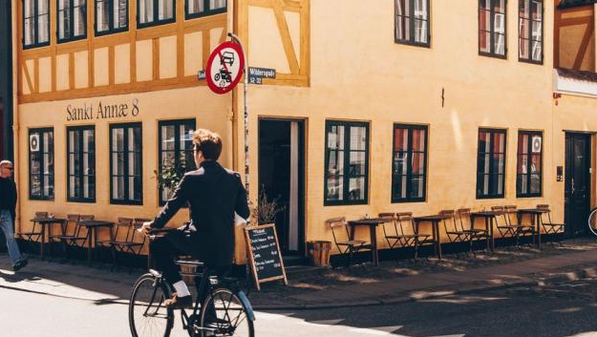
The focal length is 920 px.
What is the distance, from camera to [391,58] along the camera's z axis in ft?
51.7

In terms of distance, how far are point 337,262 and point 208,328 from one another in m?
7.44

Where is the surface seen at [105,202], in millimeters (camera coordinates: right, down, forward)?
(-3378, 602, 16136)

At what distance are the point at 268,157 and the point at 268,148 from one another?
6.0 inches

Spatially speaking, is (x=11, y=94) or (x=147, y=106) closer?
(x=147, y=106)

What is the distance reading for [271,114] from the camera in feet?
45.4

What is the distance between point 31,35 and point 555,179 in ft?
36.6

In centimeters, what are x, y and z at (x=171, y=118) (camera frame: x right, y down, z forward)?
(-202, -79, 1471)

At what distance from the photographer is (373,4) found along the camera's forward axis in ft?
50.4

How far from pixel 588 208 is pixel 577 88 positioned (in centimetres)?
285

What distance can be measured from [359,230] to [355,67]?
8.78ft

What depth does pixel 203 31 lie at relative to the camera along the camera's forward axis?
1405 cm

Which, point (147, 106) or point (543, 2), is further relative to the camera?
point (543, 2)

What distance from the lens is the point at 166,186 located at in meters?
13.6

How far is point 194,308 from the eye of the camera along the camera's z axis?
765cm

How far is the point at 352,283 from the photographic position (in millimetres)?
13058

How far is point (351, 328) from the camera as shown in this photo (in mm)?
9461

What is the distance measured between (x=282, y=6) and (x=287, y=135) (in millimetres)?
2013

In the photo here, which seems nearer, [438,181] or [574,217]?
[438,181]

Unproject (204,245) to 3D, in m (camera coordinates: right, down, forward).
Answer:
(-0.75, 0.62, 7.40)

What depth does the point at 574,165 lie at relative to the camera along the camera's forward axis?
20401 mm
